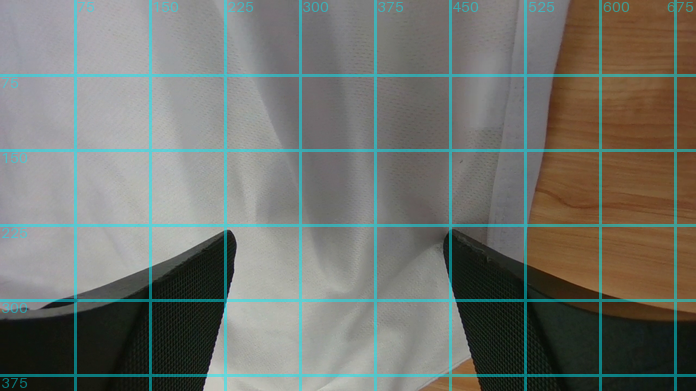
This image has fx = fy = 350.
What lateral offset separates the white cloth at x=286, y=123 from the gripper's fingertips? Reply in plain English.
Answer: From here, 0.023m left.
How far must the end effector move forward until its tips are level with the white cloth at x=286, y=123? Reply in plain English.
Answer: 0.030m from the fingertips.
